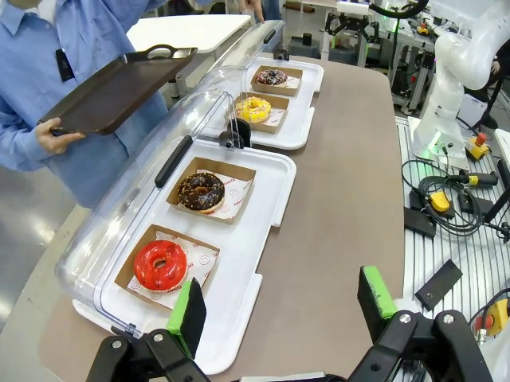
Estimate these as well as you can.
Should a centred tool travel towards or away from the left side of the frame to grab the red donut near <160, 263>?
towards

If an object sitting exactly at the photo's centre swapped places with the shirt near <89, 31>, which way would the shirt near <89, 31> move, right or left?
right

